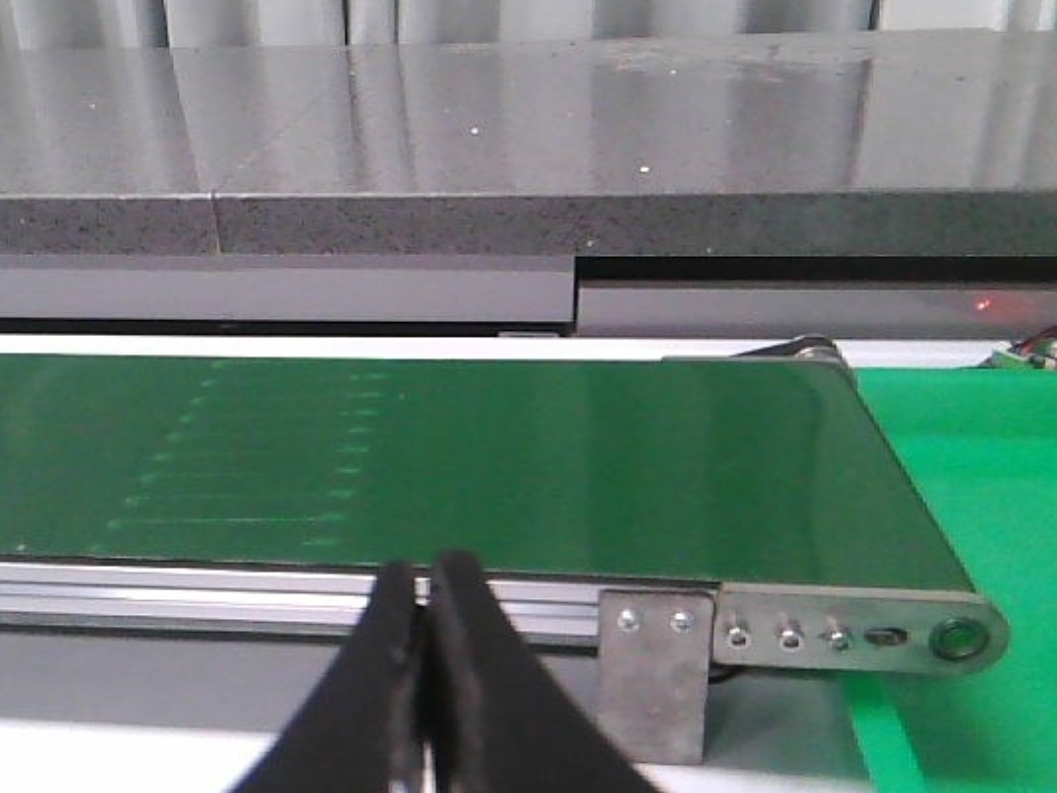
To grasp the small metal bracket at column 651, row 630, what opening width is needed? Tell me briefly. Approximately 3.2 cm.
